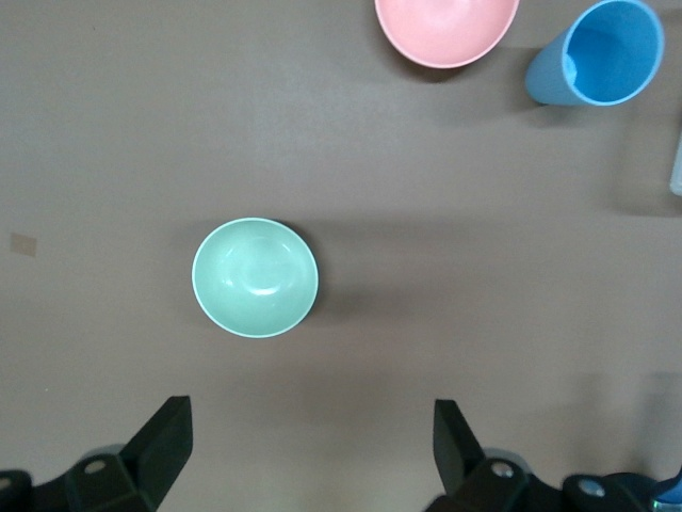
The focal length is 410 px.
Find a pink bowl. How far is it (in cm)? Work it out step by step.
Position in the image: (437, 32)
Edge pixels: (386, 34), (503, 34)
Apparent size = 503 - 386 = 117 px
True size ≈ 11.2 cm
Distance = focal length * true size / apparent size = 410 * 11.2 / 117 = 39.2 cm
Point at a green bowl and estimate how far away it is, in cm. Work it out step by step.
Position in the image: (254, 269)
Edge pixels: (192, 277), (318, 277)
Apparent size = 318 - 192 = 126 px
True size ≈ 13.9 cm
Distance = focal length * true size / apparent size = 410 * 13.9 / 126 = 45.2 cm
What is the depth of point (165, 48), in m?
0.439
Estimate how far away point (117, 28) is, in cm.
43.4
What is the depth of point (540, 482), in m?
0.107
